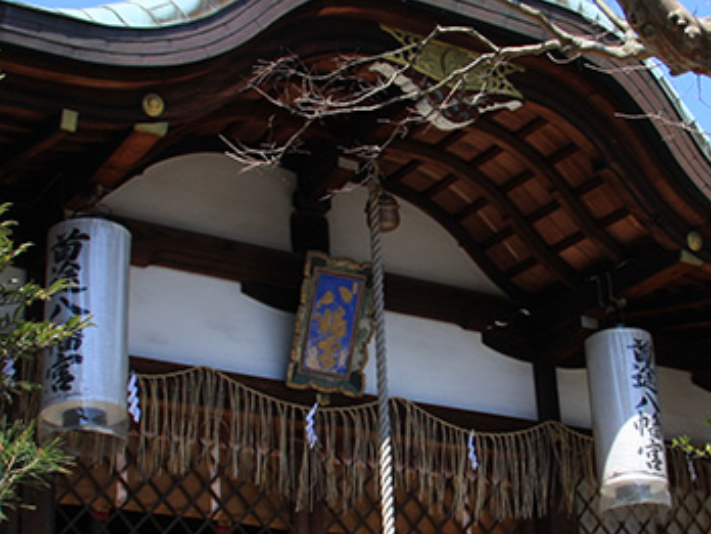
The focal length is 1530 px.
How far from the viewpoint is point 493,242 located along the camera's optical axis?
9.87 metres

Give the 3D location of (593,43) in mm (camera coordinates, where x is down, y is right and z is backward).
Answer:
(-791, 847, -5442)

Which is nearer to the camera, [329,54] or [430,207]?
[329,54]

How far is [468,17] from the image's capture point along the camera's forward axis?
8260 mm

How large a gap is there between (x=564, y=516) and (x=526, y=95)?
8.97 ft

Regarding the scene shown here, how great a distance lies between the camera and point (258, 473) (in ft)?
27.6

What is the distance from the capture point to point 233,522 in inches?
339

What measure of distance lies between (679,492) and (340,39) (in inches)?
153

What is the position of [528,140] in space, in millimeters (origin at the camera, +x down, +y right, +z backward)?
(-751, 1027, -9092)

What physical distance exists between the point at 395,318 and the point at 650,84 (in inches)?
84.2

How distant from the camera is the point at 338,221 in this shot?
9.45 meters

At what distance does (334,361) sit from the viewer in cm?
883

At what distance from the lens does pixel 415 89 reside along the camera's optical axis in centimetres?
772

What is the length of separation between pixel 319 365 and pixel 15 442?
4167 millimetres

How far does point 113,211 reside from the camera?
8.63 metres

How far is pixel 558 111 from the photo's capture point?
8635 mm

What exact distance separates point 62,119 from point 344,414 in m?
2.44

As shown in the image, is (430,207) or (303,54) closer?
(303,54)

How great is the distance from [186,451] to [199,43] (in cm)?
214

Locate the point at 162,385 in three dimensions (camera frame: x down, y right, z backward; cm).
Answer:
(64, -103, -827)

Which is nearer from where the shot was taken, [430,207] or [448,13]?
[448,13]
